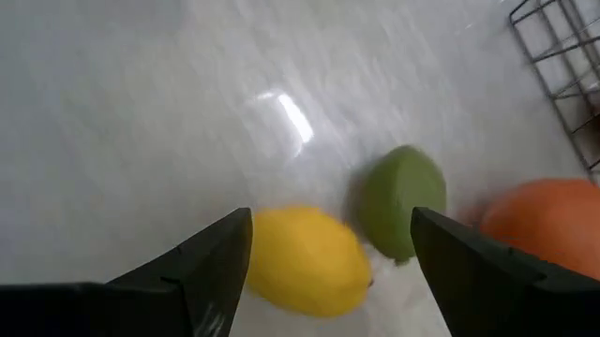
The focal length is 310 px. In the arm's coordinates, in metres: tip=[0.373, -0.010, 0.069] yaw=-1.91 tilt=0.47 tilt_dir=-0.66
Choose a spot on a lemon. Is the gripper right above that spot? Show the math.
Lemon: at (305, 259)
Spot straight below the gripper: (311, 214)
Gap right in the image ≈ -0.005 m
Gap up in the image ≈ -0.020 m
Image right, in the arm's axes = (cos(yaw), sin(yaw)) = (cos(-1.91), sin(-1.91)) = (-0.333, -0.943)
Image up, in the arm's axes = (-sin(yaw), cos(yaw)) = (0.943, -0.333)
Move = gap right * image right + gap up * image up = -0.005 * (-0.333, -0.943) + (-0.020) * (0.943, -0.333) = (-0.017, 0.011) m
Goal = tip + move = (0.373, -0.010) + (-0.017, 0.011) = (0.356, 0.001) m
Length of the move = sqrt((-0.017)^2 + 0.011^2) = 0.02025 m
Lined up (within 0.02 m)? 0.02025 >= 0.02, so no
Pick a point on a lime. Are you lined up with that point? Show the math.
Lime: at (403, 214)
Spot straight below the gripper: (311, 214)
Gap right in the image ≈ 0.047 m
Gap up in the image ≈ 0.000 m
Image right, in the arm's axes = (cos(yaw), sin(yaw)) = (cos(-1.91), sin(-1.91)) = (-0.333, -0.943)
Image up, in the arm's axes = (-sin(yaw), cos(yaw)) = (0.943, -0.333)
Move = gap right * image right + gap up * image up = 0.047 * (-0.333, -0.943) + 0.000 * (0.943, -0.333) = (-0.016, -0.044) m
Goal = tip + move = (0.373, -0.010) + (-0.016, -0.044) = (0.357, -0.054) m
Length of the move = sqrt((-0.016)^2 + (-0.044)^2) = 0.047 m
Lined up (within 0.02 m)? 0.047 >= 0.02, so no
